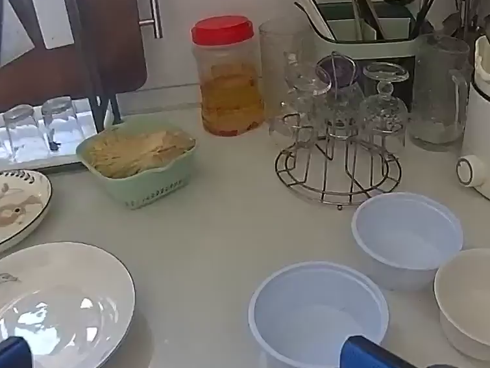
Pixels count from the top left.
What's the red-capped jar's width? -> 0.088 m
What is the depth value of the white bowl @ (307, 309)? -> 0.434 m
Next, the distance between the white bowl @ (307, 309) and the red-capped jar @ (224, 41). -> 0.400 m
